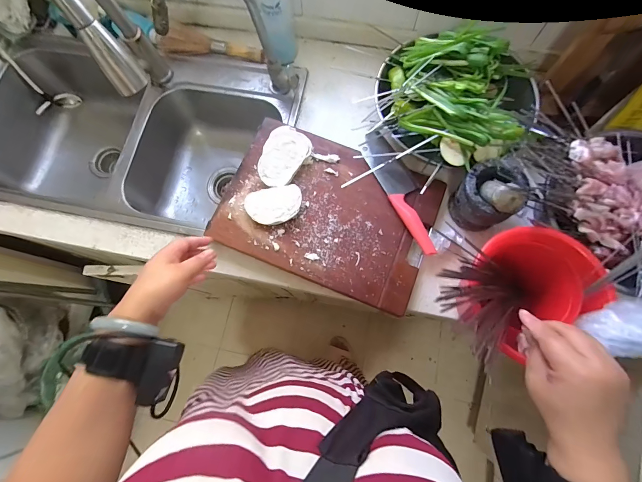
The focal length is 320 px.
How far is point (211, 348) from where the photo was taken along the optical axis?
4.286 feet

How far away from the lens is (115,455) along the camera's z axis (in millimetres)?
323

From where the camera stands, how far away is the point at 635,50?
0.556 metres

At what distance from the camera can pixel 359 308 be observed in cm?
135.7

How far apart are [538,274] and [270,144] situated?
52.5 cm

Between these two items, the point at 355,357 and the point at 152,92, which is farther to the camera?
the point at 355,357

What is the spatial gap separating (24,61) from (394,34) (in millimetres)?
928

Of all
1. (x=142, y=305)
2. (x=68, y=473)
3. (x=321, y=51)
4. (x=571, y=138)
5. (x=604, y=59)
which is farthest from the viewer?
(x=321, y=51)

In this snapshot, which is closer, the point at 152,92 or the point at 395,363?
the point at 152,92

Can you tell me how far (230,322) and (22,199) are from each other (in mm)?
804

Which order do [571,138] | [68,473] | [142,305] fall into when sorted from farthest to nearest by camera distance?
[571,138]
[142,305]
[68,473]

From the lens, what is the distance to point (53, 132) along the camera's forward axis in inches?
35.41

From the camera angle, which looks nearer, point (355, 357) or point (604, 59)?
point (604, 59)

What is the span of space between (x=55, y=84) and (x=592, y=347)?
1275 mm

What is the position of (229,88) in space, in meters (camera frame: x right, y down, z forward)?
(-0.212, -0.354, 0.735)

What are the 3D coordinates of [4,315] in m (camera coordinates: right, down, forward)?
(-0.984, 0.231, 0.983)

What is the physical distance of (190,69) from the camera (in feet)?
2.485

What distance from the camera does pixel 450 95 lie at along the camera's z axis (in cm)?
55.7

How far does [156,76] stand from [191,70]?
0.267ft

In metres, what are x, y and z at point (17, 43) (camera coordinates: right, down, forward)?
(-0.757, -0.493, 0.790)

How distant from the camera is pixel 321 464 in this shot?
11.07 inches

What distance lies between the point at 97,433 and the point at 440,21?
89.2cm

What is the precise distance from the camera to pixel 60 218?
67.3cm
